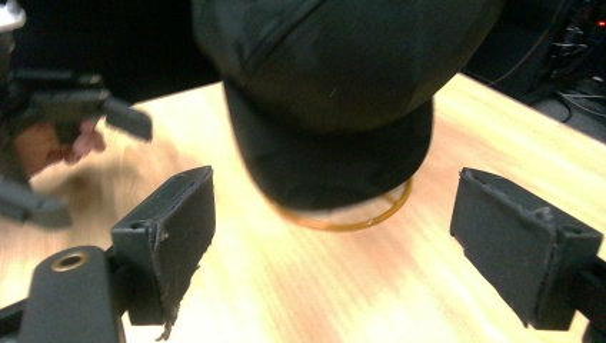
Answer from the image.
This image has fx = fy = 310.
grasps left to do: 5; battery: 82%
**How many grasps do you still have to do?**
5 grasps

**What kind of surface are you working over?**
I'm working over a light wooden tabletop.

**Give me the range from the camera to pixel (368, 173). Use centimetres. A rough figure will do.**
Somewhere near 28 centimetres.

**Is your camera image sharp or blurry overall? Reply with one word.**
Blurry

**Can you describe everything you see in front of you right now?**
A dark cap sits in front of me, with its brim over a thin yellowish-orange curved rim. My two dark gripper jaws are at the lower left and lower right. Another dark gripper-like device and part of a hand are at the left, and there are some cables at the upper right.

